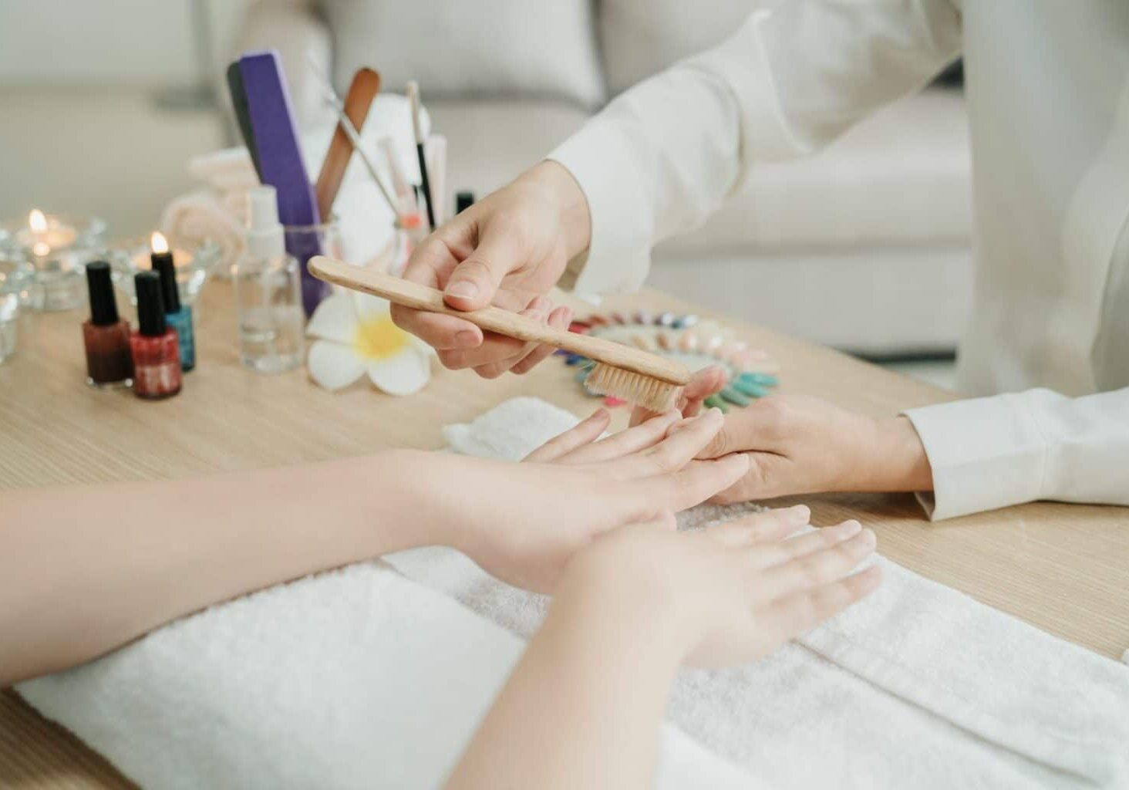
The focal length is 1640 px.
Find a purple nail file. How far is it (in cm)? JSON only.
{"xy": [282, 160], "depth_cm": 93.2}
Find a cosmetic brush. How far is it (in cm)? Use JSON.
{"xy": [608, 354], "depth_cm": 74.5}
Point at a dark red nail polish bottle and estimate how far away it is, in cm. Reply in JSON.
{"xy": [153, 342], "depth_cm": 87.2}
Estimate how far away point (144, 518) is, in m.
0.676
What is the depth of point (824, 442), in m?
0.779
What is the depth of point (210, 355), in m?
0.946
